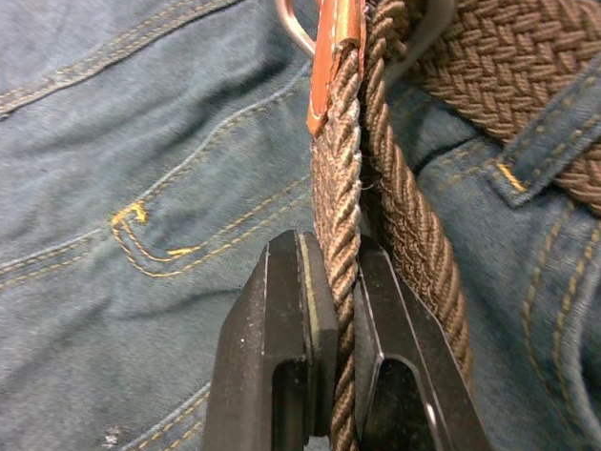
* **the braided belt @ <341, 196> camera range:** 7.2 cm
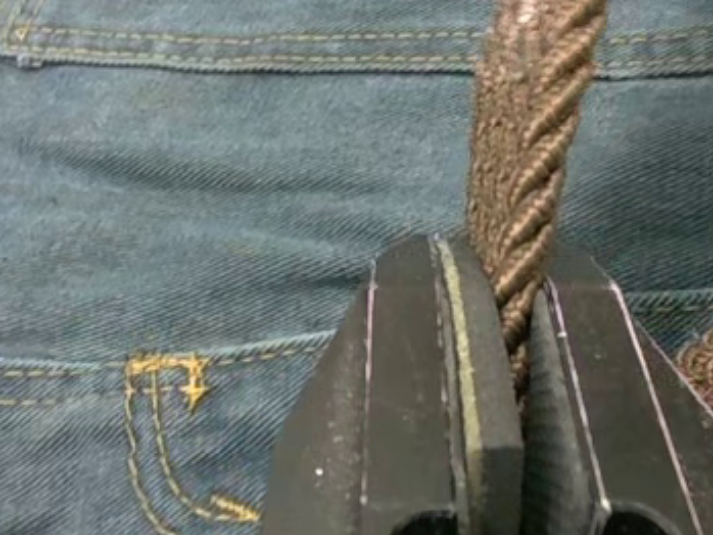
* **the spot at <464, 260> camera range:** 7.9 cm
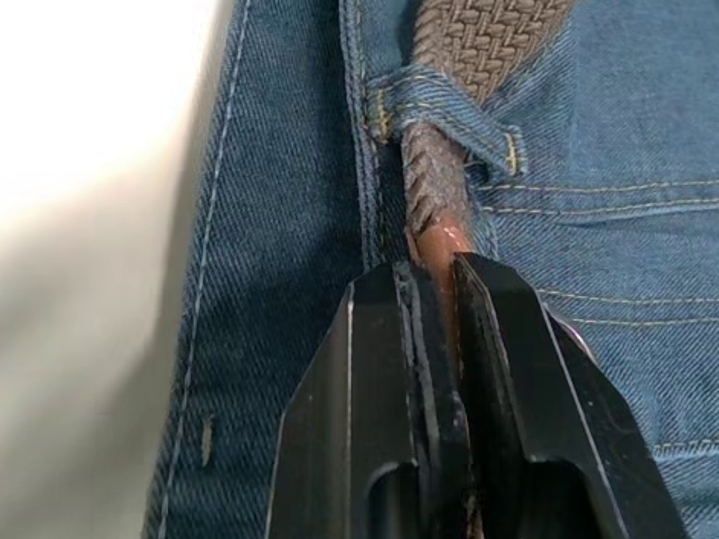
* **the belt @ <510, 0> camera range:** 12.0 cm
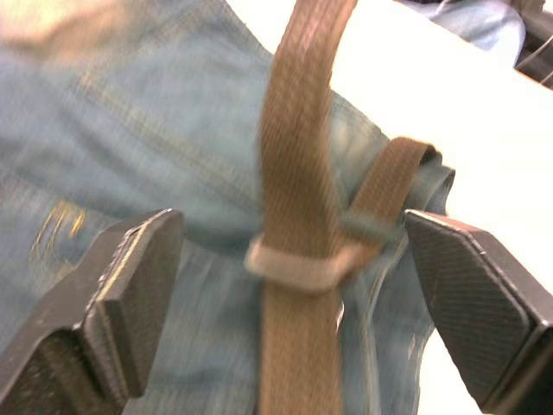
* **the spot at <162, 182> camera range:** 19.5 cm
